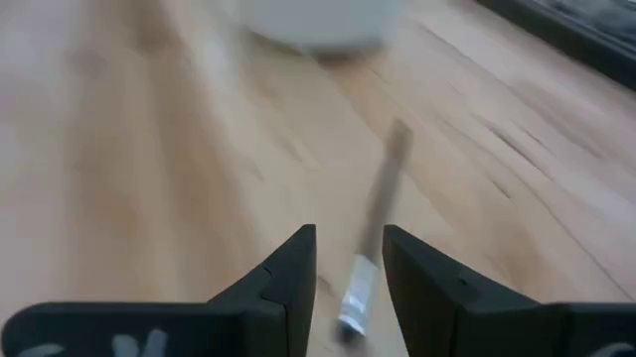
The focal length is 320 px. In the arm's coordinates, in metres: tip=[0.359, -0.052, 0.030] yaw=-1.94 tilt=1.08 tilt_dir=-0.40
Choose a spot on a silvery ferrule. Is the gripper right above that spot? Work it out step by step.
Silvery ferrule: pixel (359, 288)
Spot straight below the gripper: (336, 286)
Error right in the image ≈ 0.010 m
Error up in the image ≈ 0.000 m
Image right, in the arm's axes = (cos(yaw), sin(yaw)) = (cos(-1.94), sin(-1.94)) = (-0.361, -0.933)
Image up, in the arm's axes = (-sin(yaw), cos(yaw)) = (0.933, -0.361)
Move = error right * image right + error up * image up = 0.010 * (-0.361, -0.933) + 0.000 * (0.933, -0.361) = (-0.004, -0.009) m
New position = tip + move = (0.359, -0.052) + (-0.004, -0.009) = (0.355, -0.061) m
Length of the move = sqrt((-0.004)^2 + (-0.009)^2) = 0.010 m
Lined up (within 0.02 m)? 0.010 < 0.02, so yes
